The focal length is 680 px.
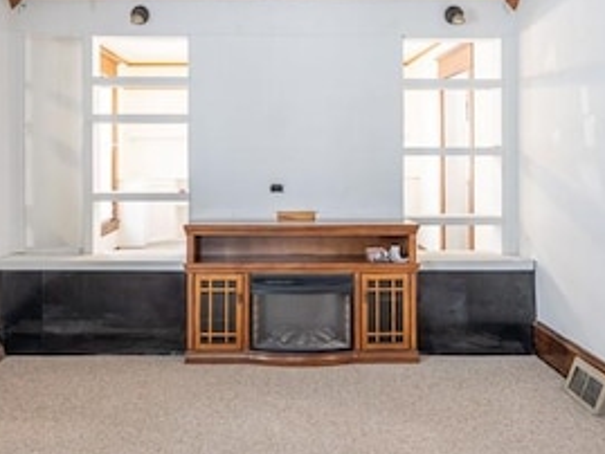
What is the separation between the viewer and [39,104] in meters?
4.86

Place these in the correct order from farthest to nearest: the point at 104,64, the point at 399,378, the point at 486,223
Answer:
the point at 104,64
the point at 486,223
the point at 399,378

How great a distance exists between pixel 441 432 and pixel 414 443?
0.70ft

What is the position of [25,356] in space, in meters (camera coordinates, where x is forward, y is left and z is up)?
(4.59, 1.91, -0.88)

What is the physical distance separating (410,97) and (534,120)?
361 centimetres

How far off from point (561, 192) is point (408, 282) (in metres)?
1.12

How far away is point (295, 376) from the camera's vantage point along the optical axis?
14.4 ft

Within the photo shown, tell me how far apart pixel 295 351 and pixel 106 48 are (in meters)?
3.85

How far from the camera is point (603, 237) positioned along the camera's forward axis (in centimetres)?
397

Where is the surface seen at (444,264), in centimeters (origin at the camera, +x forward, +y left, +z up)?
(490, -94, -23)

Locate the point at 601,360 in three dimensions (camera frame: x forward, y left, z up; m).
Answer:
(4.05, -1.58, -0.69)

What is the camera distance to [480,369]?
4.65 m

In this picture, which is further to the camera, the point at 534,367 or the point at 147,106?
the point at 147,106

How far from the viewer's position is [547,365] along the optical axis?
15.5ft

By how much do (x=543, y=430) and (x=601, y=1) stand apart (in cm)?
227

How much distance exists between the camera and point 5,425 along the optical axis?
11.1 feet

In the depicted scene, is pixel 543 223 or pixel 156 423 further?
pixel 543 223

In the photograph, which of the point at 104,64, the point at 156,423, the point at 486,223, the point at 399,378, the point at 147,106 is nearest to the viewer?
the point at 156,423

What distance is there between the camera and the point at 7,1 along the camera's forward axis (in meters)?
4.54

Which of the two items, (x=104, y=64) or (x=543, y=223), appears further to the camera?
(x=104, y=64)

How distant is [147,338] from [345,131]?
2.06 m

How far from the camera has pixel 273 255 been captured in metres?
4.96

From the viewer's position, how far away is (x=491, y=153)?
5.22m
